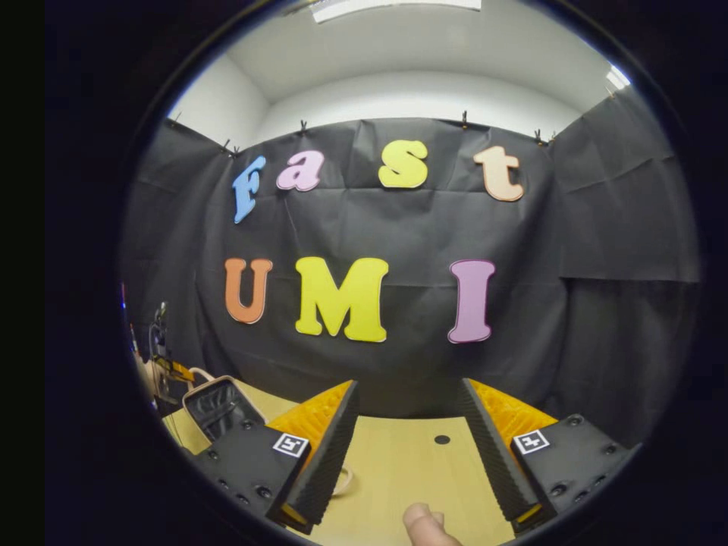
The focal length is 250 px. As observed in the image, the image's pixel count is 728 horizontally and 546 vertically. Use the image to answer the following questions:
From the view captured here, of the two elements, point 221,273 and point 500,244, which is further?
point 221,273

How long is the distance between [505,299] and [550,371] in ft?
1.35

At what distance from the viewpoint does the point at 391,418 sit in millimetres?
812

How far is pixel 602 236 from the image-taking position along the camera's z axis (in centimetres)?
58.2

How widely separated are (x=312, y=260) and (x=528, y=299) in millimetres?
811

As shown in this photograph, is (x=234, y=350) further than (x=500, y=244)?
Yes

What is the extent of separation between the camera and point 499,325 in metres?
0.77

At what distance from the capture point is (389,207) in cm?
88.0

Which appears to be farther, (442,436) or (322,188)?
(322,188)

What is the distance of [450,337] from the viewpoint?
30.16 inches

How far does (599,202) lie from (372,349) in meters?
1.06

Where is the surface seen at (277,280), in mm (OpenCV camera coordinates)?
(-349, 25, 960)

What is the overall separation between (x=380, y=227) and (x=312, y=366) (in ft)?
2.07

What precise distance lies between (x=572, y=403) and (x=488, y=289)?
2.264 feet

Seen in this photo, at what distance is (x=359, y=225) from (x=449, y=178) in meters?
0.40

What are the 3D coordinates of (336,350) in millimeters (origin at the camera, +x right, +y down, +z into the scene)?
(-105, 307, 844)

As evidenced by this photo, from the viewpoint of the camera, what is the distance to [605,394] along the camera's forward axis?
460 mm

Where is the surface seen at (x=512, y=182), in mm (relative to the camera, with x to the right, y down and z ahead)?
(575, -438, 823)

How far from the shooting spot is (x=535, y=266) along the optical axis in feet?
2.55

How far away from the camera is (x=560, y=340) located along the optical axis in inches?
28.29

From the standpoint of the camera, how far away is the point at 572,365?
2.196ft
